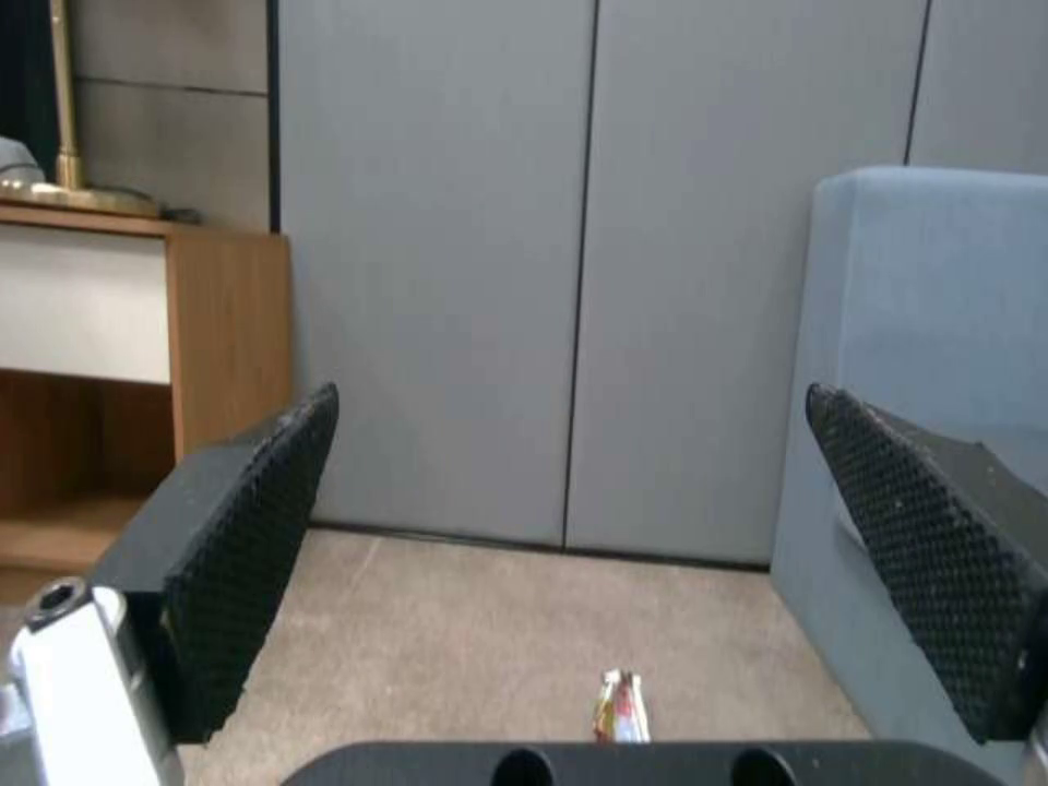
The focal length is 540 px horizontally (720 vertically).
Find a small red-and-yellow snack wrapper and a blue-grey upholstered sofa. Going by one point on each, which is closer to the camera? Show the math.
Small red-and-yellow snack wrapper: at (620, 706), depth: about 64.9 cm
Blue-grey upholstered sofa: at (918, 317), depth: about 77.4 cm
Depths: 64.9 < 77.4
Closer to the camera: small red-and-yellow snack wrapper
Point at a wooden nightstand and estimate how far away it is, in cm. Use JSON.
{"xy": [143, 359], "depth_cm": 72.2}
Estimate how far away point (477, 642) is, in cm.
82.3
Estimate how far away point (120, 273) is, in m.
0.697
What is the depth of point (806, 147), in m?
0.919
